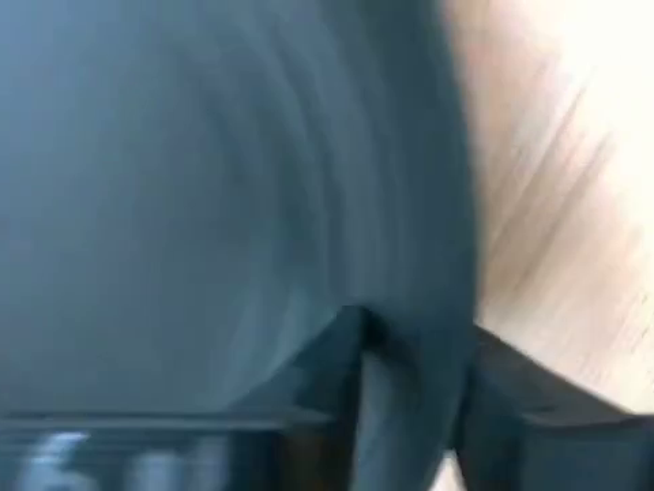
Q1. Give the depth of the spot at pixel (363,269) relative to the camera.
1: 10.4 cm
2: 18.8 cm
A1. 1

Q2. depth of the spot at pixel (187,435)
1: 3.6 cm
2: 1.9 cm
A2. 1

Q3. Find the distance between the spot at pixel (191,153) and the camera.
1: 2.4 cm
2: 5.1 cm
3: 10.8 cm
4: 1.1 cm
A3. 3

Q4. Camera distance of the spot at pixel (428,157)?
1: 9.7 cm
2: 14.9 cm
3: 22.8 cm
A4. 1

